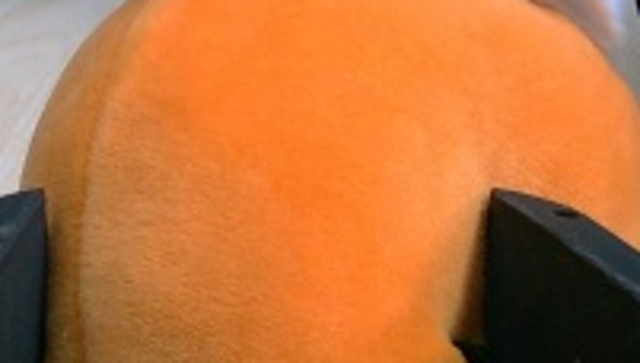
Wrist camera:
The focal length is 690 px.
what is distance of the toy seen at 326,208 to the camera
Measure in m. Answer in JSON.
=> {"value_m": 0.088}
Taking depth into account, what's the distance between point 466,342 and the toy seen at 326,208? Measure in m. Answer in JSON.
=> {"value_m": 0.026}
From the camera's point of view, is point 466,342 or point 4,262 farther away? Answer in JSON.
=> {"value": "point 466,342"}
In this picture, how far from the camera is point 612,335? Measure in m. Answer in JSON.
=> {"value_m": 0.076}
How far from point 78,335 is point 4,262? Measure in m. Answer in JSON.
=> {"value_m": 0.014}
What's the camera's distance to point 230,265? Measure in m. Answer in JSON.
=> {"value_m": 0.083}
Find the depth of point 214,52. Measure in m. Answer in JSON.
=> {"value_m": 0.091}
